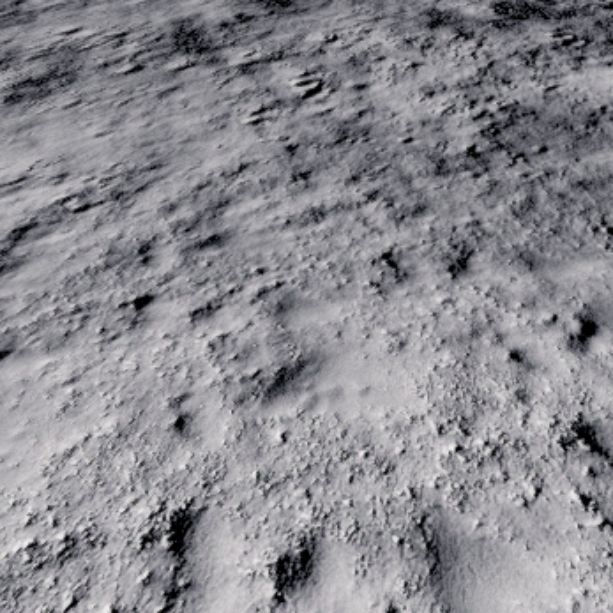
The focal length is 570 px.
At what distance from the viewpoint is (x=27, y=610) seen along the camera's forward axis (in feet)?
14.4

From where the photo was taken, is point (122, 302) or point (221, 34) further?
point (221, 34)

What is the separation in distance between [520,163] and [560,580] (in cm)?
1062

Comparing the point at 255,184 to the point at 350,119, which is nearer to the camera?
the point at 255,184

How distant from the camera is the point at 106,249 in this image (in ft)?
32.3

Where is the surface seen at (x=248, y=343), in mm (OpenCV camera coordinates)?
(-816, 473, 7575)

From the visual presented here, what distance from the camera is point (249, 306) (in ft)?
27.5

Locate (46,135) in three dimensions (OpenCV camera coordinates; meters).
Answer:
(-7.76, -5.13, 15.50)

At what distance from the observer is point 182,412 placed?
20.9ft

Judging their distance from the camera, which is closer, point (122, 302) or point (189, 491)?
point (189, 491)

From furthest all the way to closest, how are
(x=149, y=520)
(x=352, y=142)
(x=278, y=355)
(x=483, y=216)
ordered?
(x=352, y=142)
(x=483, y=216)
(x=278, y=355)
(x=149, y=520)

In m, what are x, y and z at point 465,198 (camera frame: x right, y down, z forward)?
(3.07, -2.21, 11.86)

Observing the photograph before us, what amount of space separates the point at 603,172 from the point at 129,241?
10.2 m

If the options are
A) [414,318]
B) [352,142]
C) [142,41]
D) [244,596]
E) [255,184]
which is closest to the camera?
[244,596]

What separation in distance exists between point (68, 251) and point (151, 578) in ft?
22.3

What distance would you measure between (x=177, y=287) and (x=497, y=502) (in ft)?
17.5

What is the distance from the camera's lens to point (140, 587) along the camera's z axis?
4611 mm

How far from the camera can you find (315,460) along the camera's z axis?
19.3ft

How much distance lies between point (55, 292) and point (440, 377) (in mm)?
5849

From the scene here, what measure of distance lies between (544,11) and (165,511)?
3001 cm

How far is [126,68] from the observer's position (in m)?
21.1

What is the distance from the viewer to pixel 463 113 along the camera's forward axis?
16489 mm

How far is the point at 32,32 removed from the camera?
85.5 feet
